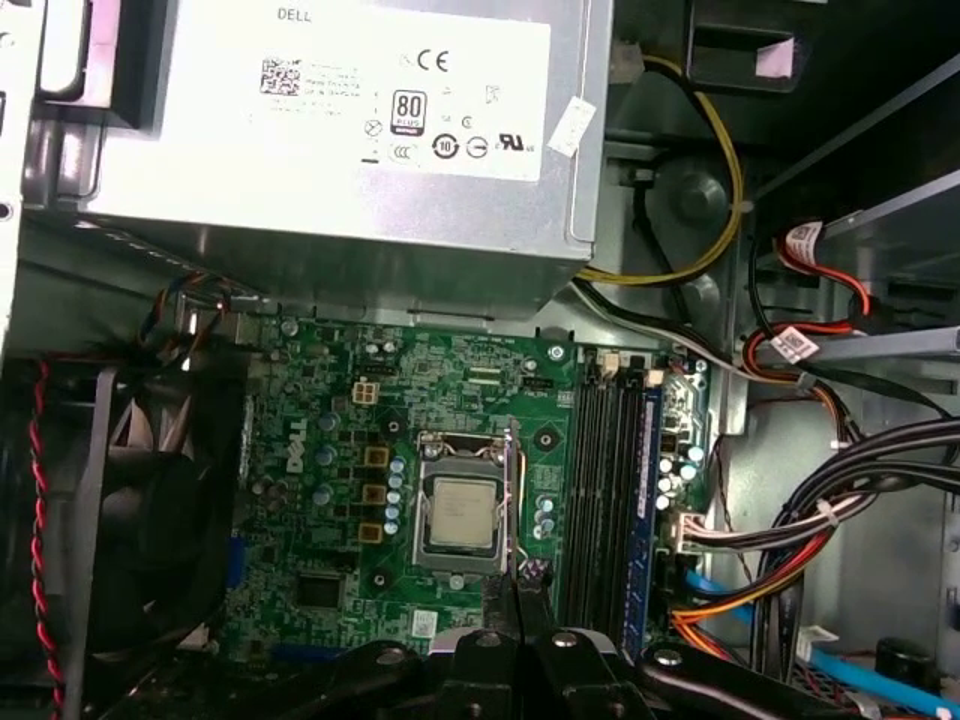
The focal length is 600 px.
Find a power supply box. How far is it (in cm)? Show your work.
Location: (387, 153)
Endpoints: (73, 124), (600, 162)
Size in the image = √((600 − 73)² + (162 − 124)²) = 528 px
Actual size ≈ 13.6 cm
Depth = focal length × actual size / size in the image = 600 × 13.6 / 528 = 15.5 cm
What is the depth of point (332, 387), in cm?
29.2
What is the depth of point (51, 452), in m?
0.146
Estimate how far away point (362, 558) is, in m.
0.289
